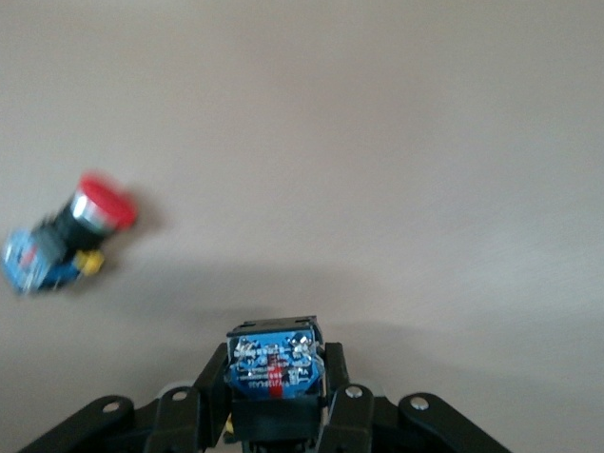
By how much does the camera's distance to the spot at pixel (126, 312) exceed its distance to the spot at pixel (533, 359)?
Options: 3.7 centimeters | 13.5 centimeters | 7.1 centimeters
3.7 centimeters

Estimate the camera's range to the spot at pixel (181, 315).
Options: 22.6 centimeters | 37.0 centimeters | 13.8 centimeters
22.6 centimeters

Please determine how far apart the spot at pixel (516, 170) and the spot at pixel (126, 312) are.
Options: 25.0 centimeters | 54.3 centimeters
25.0 centimeters

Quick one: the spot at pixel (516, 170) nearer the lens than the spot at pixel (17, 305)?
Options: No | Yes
Yes

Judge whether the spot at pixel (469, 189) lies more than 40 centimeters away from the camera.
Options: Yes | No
No

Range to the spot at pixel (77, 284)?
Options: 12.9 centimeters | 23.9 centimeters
23.9 centimeters

